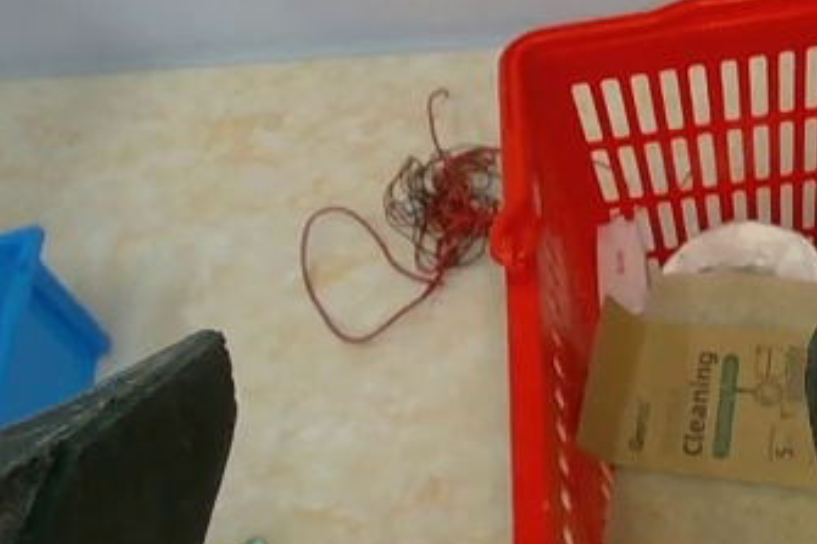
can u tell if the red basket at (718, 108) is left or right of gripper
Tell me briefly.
Looks like right.

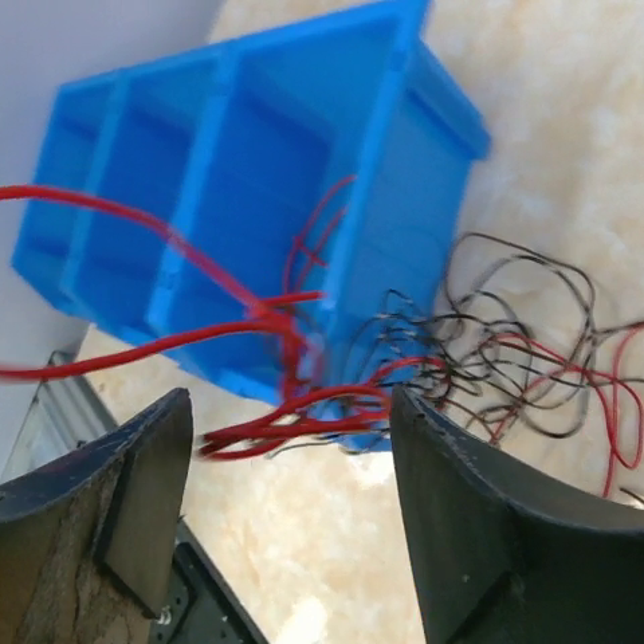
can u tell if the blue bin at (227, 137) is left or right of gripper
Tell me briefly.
Looks like left.

